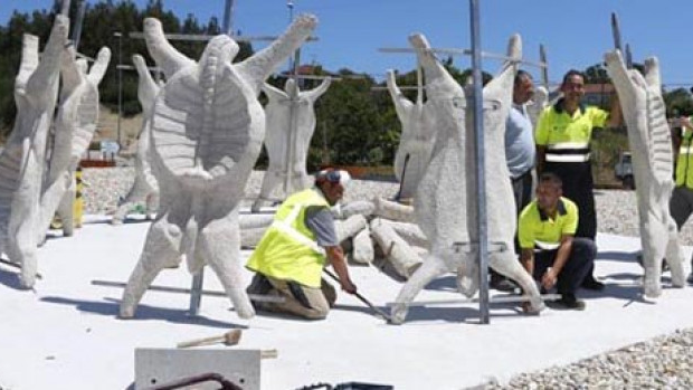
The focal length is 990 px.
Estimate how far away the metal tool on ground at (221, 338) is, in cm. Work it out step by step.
Edge pixels: (176, 347), (243, 330)
Actual span ≈ 36.2 cm
Span in pixels = √((243 − 176)² + (347 − 330)²) = 69 px
Depth = focal length × actual span / span in pixels = 990 × 36.2 / 69 = 519.4 cm
